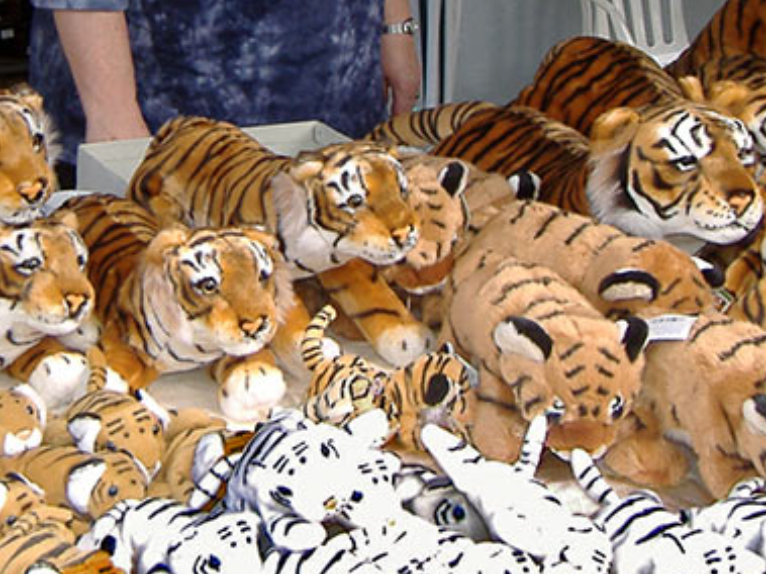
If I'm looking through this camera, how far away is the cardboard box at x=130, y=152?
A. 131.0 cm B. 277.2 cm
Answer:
B
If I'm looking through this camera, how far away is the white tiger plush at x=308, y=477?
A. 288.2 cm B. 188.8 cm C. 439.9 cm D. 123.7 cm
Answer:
B
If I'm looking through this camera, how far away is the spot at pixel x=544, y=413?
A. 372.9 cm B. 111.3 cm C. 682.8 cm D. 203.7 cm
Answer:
D
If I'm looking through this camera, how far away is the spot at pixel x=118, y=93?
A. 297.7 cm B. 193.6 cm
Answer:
A
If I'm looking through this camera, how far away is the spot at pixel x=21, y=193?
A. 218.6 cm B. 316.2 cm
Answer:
A
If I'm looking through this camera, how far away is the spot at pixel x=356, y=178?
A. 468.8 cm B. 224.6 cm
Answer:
B
